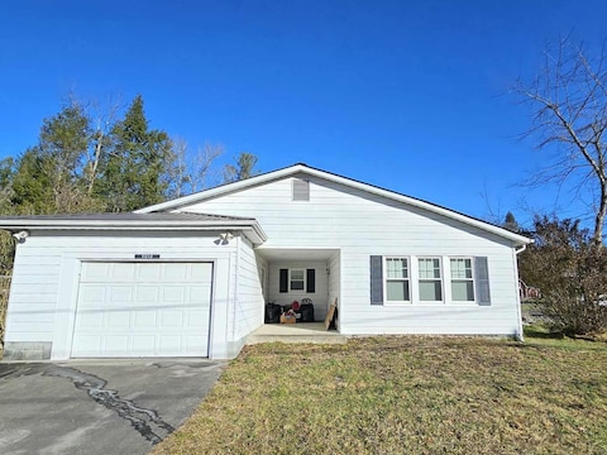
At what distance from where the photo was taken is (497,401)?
184 inches

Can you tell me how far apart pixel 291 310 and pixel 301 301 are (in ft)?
2.19

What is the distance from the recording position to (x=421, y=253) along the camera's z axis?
980cm

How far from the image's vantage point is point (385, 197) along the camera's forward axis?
10.1 m

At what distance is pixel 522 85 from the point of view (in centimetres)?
1578

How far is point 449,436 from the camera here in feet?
11.7

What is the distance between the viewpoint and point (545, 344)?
894 cm

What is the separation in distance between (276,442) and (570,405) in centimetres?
394

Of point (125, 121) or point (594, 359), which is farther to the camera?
point (125, 121)

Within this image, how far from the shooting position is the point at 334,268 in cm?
1085

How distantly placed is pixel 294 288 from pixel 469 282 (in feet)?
19.0

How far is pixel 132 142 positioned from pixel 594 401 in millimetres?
26817

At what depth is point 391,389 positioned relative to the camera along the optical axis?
5083 mm

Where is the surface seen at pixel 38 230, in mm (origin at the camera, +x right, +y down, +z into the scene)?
(-5654, 70, 7302)

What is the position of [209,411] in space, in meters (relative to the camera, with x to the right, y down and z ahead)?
(-1.16, 2.26, 4.25)

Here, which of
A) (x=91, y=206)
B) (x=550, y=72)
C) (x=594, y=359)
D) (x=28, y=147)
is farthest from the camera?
(x=28, y=147)

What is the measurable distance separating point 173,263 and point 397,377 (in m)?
4.93

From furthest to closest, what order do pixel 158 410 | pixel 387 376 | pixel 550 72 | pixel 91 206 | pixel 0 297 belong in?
pixel 91 206 → pixel 550 72 → pixel 0 297 → pixel 387 376 → pixel 158 410

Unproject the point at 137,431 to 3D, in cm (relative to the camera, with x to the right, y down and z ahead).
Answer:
(-178, 218, 368)

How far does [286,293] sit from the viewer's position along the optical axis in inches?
497

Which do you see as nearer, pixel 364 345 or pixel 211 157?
pixel 364 345

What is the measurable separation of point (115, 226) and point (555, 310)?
39.2ft

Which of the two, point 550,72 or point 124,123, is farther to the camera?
point 124,123
